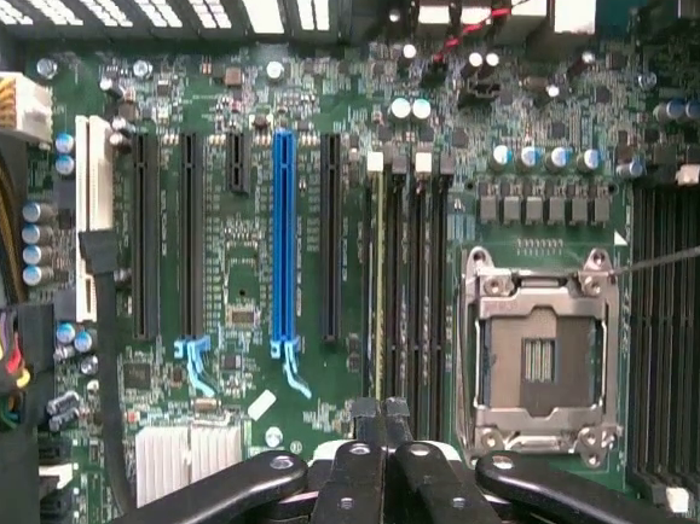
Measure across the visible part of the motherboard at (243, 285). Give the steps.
True size ≈ 27.2 cm
Edges: (31, 290), (628, 276)
Size in pixels = √((628 − 31)² + (290 − 276)²) = 597 px
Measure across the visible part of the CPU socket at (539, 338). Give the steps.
True size ≈ 8.2 cm
Edges: (538, 451), (540, 270)
Size in pixels = √((540 − 538)² + (451 − 270)²) = 181 px
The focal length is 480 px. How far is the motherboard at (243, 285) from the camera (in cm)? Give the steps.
Distance from the camera = focal length × true size ÷ size in pixels = 480 × 27.2 ÷ 597 = 21.9 cm
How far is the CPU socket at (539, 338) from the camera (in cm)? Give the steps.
Distance from the camera = focal length × true size ÷ size in pixels = 480 × 8.2 ÷ 181 = 21.7 cm
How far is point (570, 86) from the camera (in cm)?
21.7
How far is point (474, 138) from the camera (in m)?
0.22
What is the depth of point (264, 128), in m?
0.21
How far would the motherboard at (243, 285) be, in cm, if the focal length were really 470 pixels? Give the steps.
Distance from the camera = focal length × true size ÷ size in pixels = 470 × 27.2 ÷ 597 = 21.4 cm
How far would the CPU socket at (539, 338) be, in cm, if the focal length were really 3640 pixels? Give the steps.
Distance from the camera = focal length × true size ÷ size in pixels = 3640 × 8.2 ÷ 181 = 164.9 cm
